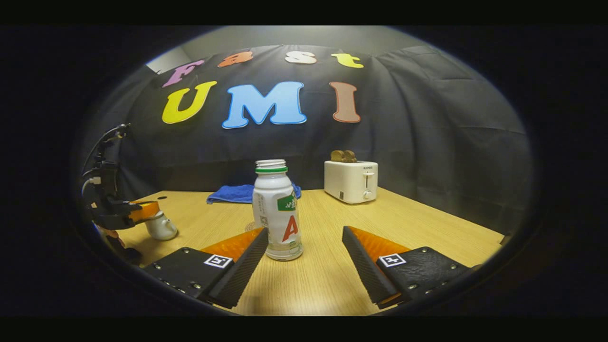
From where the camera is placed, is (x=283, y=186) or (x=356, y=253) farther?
(x=283, y=186)

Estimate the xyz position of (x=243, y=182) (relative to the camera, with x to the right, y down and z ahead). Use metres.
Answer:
(-0.245, -0.017, 0.646)

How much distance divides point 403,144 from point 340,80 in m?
0.44

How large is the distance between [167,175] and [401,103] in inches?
48.36

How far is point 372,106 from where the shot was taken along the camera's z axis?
1.951 feet

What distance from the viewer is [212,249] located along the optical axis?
0.09m

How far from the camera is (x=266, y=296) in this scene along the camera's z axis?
0.13 meters

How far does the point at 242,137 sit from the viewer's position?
1.950 ft

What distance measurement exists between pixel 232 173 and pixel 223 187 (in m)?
0.09

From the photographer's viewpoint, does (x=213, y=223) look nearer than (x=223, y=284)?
No

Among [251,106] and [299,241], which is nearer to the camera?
[299,241]

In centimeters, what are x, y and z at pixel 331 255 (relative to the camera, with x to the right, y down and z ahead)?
(4.9, 12.1, 21.5)

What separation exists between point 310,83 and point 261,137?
35.5 centimetres

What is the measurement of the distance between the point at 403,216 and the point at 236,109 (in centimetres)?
73.7

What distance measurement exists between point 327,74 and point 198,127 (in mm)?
659

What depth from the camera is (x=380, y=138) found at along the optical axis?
0.62 meters

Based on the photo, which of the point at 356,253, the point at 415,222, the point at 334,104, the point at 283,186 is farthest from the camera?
the point at 334,104

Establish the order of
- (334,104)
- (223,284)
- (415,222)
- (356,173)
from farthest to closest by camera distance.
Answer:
(334,104)
(356,173)
(415,222)
(223,284)

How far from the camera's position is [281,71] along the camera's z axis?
0.53 metres

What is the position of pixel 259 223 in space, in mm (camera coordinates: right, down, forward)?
(-49, 50, 179)

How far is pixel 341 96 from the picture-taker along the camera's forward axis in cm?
57.6

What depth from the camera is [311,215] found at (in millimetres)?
380

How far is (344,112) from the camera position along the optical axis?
1.956 ft
